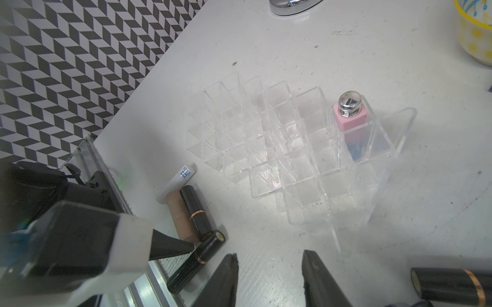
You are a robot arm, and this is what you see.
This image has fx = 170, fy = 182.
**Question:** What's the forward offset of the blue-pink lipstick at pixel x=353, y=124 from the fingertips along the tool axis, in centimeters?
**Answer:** 7.6 centimeters.

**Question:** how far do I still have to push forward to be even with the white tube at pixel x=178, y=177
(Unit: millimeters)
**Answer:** 163 millimeters.

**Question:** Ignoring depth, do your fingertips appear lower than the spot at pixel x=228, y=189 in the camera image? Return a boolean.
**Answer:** True.

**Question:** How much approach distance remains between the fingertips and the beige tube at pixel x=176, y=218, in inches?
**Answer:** 4.3 inches.

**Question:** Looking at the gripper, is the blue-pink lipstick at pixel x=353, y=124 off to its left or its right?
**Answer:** Right.

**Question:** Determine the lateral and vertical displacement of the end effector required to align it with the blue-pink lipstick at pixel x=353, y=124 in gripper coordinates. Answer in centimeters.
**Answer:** 7.0 centimeters to the right, then 5.0 centimeters up.

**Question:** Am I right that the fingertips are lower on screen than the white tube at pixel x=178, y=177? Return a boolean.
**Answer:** True.

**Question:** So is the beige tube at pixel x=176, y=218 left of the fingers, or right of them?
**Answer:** Left.

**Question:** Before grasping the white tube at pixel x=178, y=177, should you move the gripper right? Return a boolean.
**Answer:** False

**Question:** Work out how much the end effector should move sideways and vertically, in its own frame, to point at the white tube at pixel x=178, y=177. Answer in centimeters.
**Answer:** 13.1 centimeters to the left, then 5.3 centimeters down.

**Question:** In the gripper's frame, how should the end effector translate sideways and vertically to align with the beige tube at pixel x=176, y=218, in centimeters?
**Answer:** 11.6 centimeters to the left, then 7.7 centimeters down.

